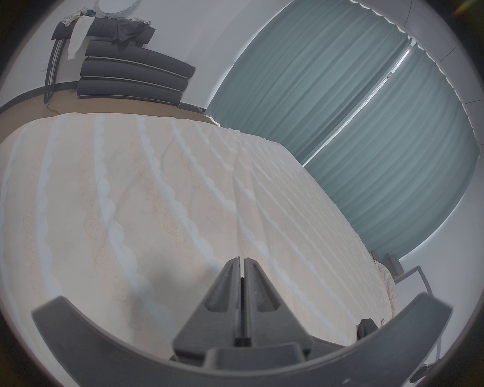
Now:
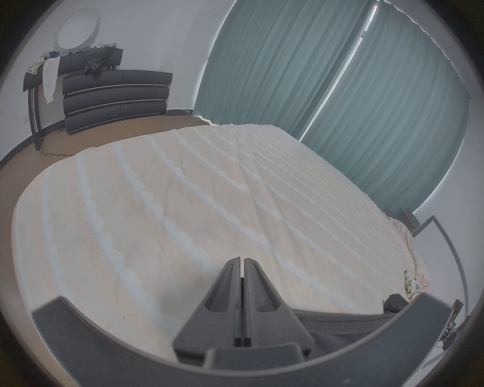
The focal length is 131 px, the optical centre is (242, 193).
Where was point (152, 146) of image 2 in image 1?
[138, 128]
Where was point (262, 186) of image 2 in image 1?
[253, 207]
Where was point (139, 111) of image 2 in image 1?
[152, 96]
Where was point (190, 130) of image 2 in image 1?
[189, 123]
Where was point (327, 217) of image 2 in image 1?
[318, 257]
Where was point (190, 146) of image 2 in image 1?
[183, 140]
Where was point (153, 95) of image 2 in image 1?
[171, 84]
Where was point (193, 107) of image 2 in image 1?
[206, 107]
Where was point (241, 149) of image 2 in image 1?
[240, 158]
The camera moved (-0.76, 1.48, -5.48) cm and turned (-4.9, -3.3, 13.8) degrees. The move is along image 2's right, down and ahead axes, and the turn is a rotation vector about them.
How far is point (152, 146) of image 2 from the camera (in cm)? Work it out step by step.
In image 1: (138, 128)
Lens distortion: too large to triangulate
Depth by eye ≈ 23.9 cm
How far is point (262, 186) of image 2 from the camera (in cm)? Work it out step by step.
In image 1: (253, 207)
Lens distortion: small
With the camera's turn undone = (253, 207) rotated by (4.9, 3.3, -13.8) degrees = (262, 192)
Shift in y = 192 - 186 = 6 px, too small to triangulate
Depth by eye ≈ 29.8 cm
